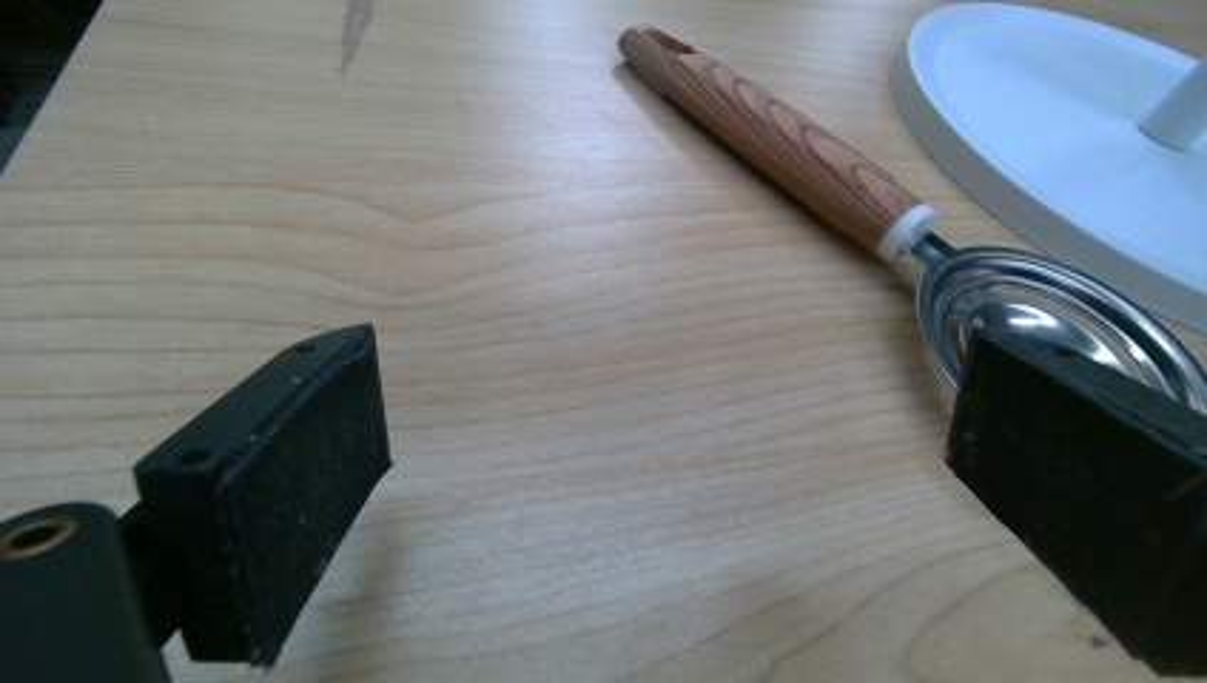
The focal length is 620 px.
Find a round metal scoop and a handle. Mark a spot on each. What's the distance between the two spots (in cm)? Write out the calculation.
Round metal scoop: pixel (992, 288), depth ~ 16.2 cm
Handle: pixel (781, 140), depth ~ 18.1 cm
Difference across the image ~ 6.7 cm
Depth difference = 18.1 - 16.2 = 1.9 cm
Distance = sqrt(difference across the image**2 + depth difference**2) = sqrt(6.7**2 + 1.9**2) = 7.0 cm
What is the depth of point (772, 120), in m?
0.18
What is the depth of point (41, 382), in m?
0.11
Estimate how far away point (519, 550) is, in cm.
11.0
